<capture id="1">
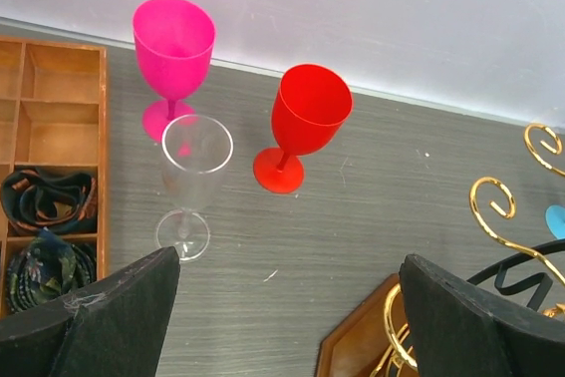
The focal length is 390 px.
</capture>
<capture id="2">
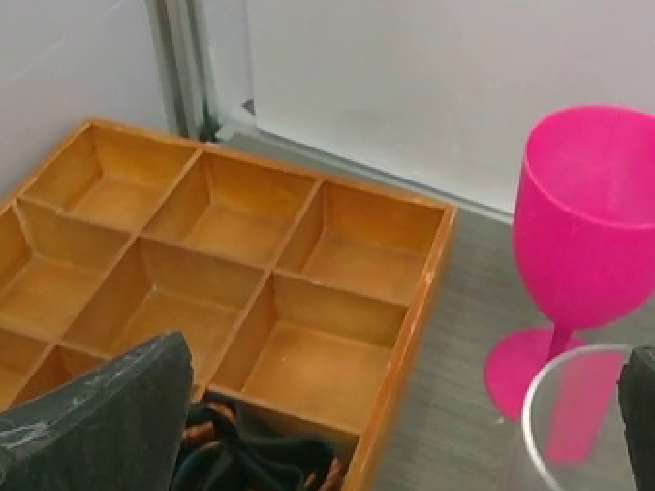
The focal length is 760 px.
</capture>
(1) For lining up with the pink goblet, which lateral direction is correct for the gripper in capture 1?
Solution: left
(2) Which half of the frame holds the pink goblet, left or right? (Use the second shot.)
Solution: right
